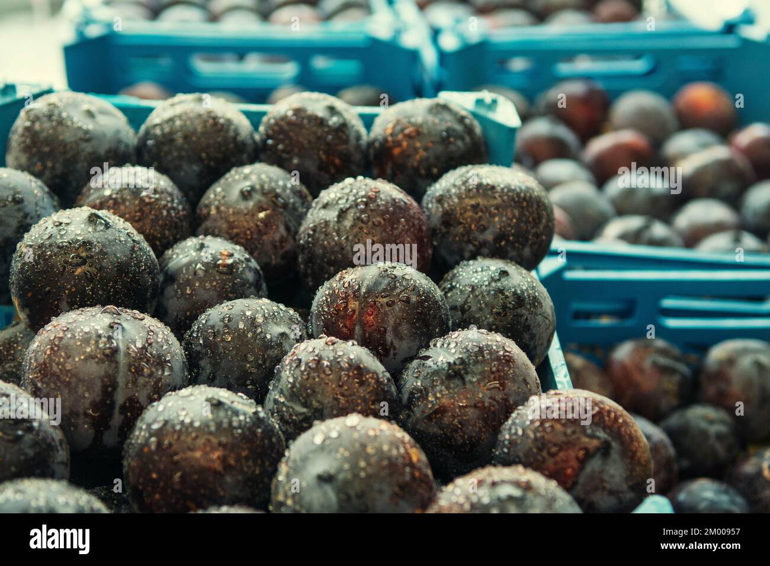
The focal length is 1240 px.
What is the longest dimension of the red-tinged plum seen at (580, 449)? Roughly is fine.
5 cm
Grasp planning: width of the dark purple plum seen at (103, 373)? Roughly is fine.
5 cm
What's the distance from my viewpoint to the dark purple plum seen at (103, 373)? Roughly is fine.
42 cm
